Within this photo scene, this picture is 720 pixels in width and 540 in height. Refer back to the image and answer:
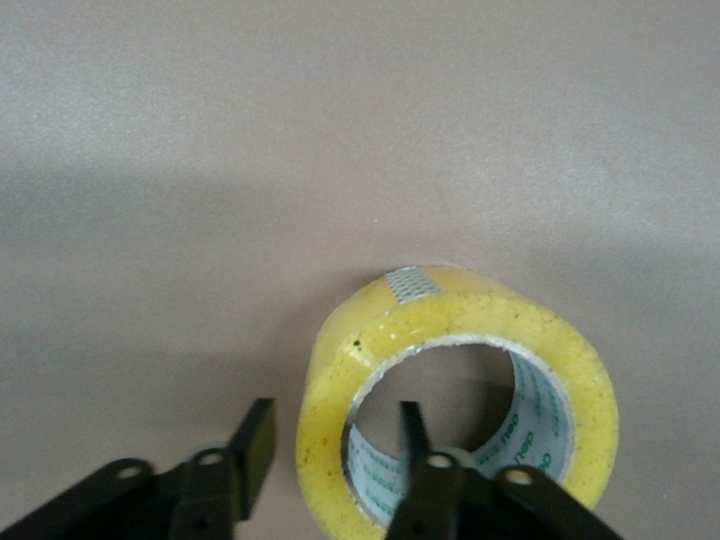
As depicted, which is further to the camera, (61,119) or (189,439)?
(189,439)

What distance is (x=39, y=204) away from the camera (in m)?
0.164

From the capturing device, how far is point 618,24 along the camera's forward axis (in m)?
0.163

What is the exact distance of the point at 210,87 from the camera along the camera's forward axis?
16.0cm

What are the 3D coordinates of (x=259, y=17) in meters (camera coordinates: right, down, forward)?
(-0.038, -0.093, 0.157)

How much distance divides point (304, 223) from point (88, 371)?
108mm

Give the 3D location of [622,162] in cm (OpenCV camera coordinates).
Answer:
(10.3, -4.5, 17.2)

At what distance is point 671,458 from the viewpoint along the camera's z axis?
0.197 m

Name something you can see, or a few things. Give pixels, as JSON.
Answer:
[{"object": "translucent yellowish ring-shaped roll", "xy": [456, 396]}]

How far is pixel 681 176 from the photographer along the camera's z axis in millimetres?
175

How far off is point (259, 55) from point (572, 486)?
0.187 meters

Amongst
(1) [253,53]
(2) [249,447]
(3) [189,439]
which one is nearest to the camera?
(2) [249,447]

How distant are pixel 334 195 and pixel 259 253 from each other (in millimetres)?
37

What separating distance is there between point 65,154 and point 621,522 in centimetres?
28.6

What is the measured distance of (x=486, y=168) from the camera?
0.558ft

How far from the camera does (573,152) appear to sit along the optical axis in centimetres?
17.1

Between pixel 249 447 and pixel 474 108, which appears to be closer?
pixel 249 447

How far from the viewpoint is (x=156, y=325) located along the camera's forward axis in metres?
0.175
